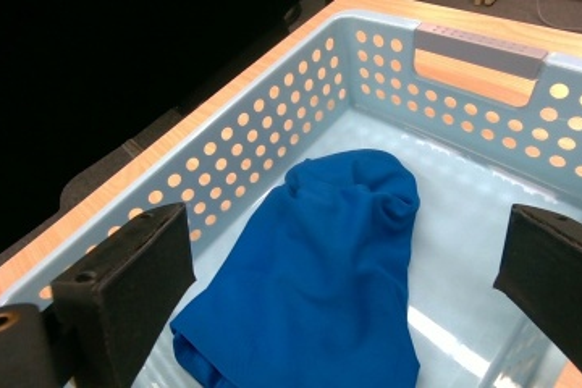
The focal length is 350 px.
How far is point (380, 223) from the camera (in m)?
0.203
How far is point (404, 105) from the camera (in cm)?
27.4
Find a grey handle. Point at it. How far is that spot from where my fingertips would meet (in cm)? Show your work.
Where the fingertips would meet: pixel (339, 214), depth ≈ 11.2 cm
Grey handle: pixel (480, 41), depth ≈ 20.4 cm
Ahead = object depth - fingertip depth = 20.4 - 11.2 = 9.2 cm
Right of the fingertips ≈ 9.0 cm
Down from the fingertips ≈ -9.6 cm
Distance = sqrt(ahead^2 + right^2 + down^2) = sqrt(9.2^2 + 9.0^2 + (-9.6)^2) = 16.1 cm
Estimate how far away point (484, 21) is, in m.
0.344
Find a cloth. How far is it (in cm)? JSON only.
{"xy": [325, 274], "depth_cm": 17.8}
